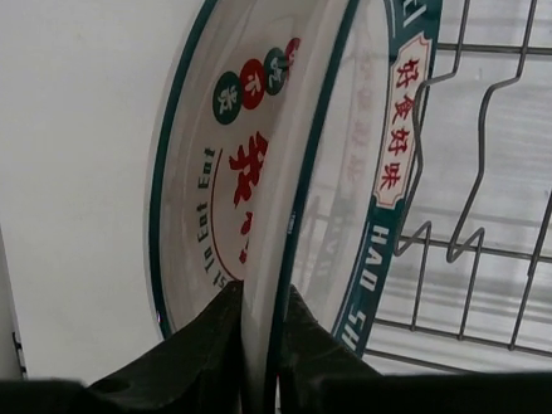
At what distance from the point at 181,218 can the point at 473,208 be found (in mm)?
204

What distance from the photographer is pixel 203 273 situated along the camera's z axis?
0.582ft

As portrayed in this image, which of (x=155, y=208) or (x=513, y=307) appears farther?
(x=513, y=307)

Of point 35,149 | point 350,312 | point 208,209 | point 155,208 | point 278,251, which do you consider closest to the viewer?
point 278,251

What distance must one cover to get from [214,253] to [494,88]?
19.0cm

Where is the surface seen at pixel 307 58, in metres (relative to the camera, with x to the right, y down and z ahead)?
(0.006, -0.028, 0.094)

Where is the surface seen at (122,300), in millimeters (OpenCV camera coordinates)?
(-130, 79, 413)

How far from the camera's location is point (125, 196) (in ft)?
1.24

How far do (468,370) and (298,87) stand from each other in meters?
0.30

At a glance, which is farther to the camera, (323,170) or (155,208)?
(323,170)

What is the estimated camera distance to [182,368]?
0.266ft

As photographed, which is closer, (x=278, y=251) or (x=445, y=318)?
(x=278, y=251)

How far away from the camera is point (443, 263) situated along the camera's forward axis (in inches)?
12.36

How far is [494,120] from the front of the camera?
0.921 feet

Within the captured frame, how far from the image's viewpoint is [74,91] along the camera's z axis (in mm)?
364

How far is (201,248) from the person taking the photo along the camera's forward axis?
17.6 centimetres

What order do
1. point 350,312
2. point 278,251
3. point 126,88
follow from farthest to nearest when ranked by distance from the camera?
point 126,88, point 350,312, point 278,251

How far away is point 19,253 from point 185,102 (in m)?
0.35

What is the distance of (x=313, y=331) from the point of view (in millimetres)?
99

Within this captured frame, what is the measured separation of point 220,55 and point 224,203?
0.173 ft

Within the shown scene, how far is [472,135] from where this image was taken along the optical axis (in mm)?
287

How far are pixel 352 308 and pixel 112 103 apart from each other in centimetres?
23.0

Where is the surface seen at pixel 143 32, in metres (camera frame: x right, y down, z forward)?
(-0.088, -0.115, 0.333)
